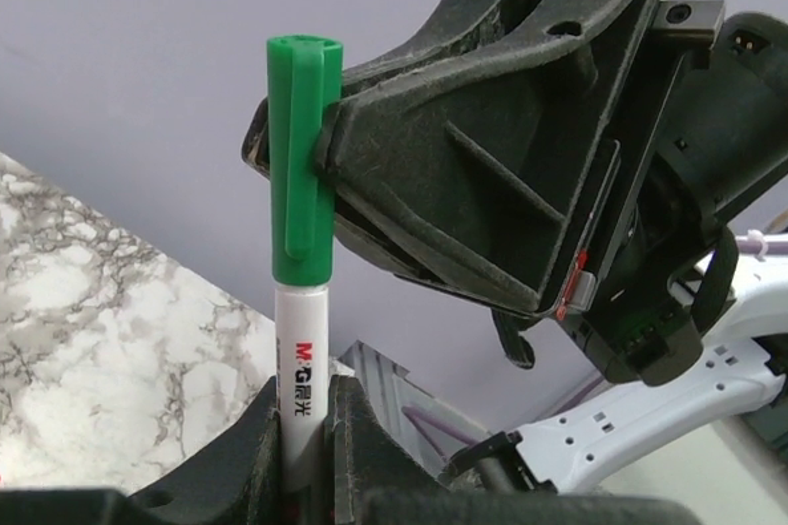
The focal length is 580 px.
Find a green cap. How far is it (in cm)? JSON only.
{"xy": [303, 57], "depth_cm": 8.8}
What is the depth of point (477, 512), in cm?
3.4
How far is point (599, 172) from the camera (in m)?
0.148
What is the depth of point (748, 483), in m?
2.095
